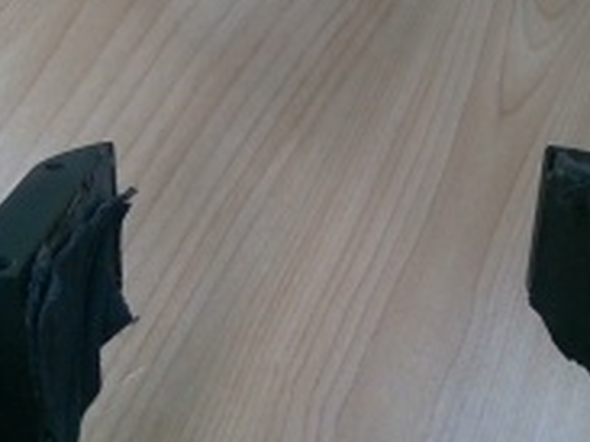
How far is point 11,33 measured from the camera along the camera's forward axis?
0.18 metres

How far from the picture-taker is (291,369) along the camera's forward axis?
0.560 ft

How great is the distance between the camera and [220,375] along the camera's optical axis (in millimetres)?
166

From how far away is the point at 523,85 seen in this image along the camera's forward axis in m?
0.22

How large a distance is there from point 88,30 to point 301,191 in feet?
0.24

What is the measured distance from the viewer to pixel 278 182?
187 millimetres

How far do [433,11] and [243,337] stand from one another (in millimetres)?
123

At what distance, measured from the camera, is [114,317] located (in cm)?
10.0

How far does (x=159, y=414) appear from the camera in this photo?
0.522 feet

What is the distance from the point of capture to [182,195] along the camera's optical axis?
0.18 meters

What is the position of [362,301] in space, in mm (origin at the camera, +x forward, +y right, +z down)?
(182, 17, 20)

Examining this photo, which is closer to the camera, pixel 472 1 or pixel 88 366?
pixel 88 366

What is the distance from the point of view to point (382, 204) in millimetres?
193

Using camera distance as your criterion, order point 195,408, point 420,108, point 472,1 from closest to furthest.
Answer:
point 195,408 → point 420,108 → point 472,1

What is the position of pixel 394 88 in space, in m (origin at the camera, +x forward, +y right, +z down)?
(0.208, 0.029, -0.039)

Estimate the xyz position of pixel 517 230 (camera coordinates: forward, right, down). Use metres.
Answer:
(0.202, 0.063, 0.002)

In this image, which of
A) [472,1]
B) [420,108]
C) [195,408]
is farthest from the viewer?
[472,1]

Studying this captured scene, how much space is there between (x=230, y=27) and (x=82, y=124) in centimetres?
5.3

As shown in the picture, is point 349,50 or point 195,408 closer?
point 195,408

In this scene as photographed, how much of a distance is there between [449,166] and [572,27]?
0.08 meters
